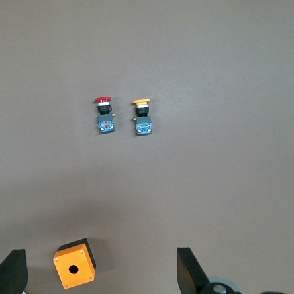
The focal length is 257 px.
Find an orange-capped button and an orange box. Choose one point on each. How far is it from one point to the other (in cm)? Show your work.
Orange-capped button: pixel (142, 113), depth ≈ 56.9 cm
Orange box: pixel (74, 263), depth ≈ 56.7 cm
Gap in the image plane ≈ 36.6 cm
Depth gap = 56.9 - 56.7 = 0.2 cm
Straight-line distance = sqrt(gap in the image plane^2 + depth gap^2) = sqrt(36.6^2 + 0.2^2) = 36.6 cm
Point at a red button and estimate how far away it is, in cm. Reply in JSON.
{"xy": [103, 112], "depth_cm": 57.0}
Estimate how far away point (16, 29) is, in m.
0.570
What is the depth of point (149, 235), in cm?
62.3
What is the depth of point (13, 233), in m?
0.624
